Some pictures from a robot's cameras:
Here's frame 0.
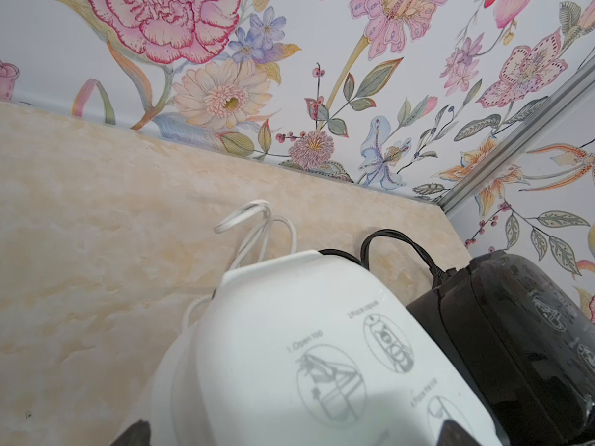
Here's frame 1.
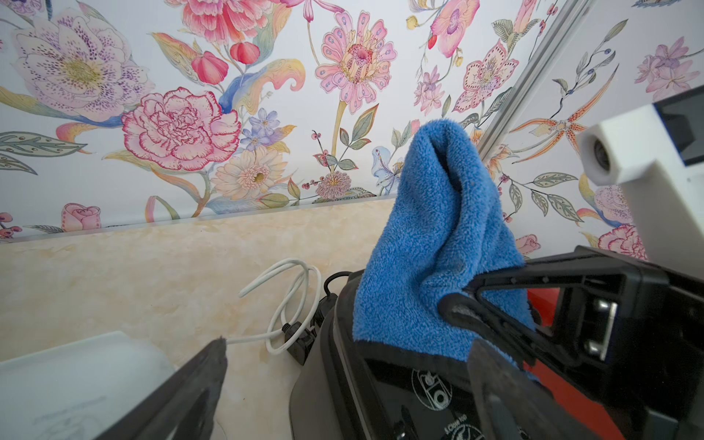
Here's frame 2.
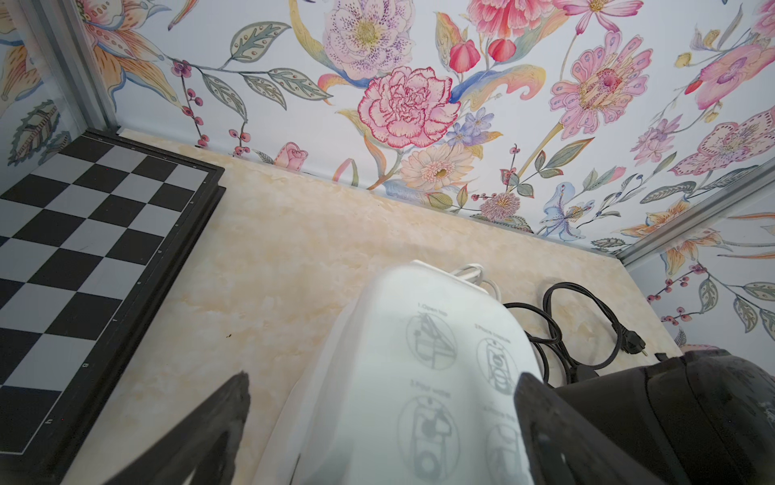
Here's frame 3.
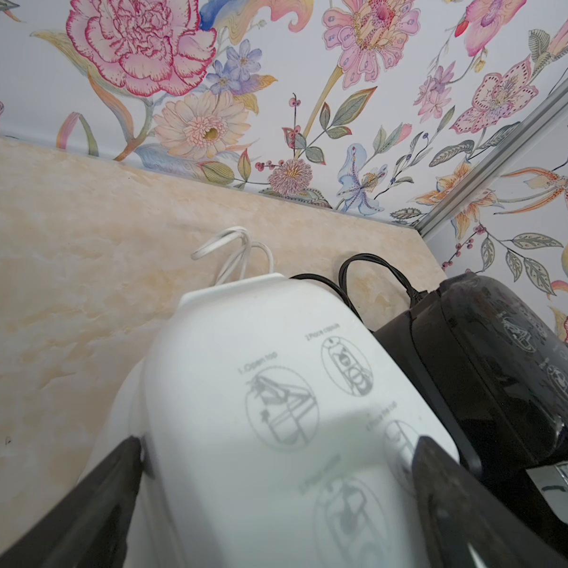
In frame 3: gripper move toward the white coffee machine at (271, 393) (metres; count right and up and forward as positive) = [-0.002, +0.020, +0.004]
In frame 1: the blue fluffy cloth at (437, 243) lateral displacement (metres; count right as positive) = +0.049
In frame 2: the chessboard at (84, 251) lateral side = left
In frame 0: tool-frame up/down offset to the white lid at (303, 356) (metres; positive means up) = +0.021
